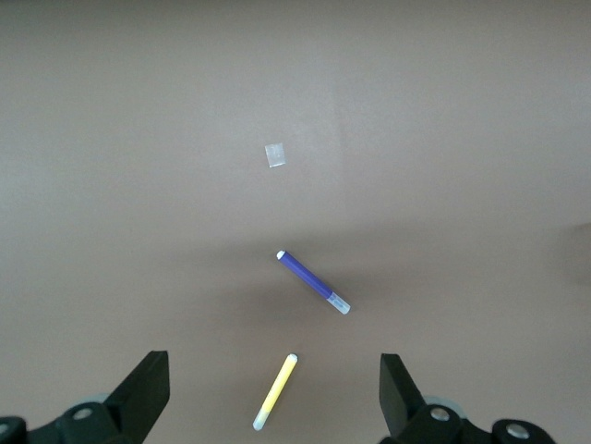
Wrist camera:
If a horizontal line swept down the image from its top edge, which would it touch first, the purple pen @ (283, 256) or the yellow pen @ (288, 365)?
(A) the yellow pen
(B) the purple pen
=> B
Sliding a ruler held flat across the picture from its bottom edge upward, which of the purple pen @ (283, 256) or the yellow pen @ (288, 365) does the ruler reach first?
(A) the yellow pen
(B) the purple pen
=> A
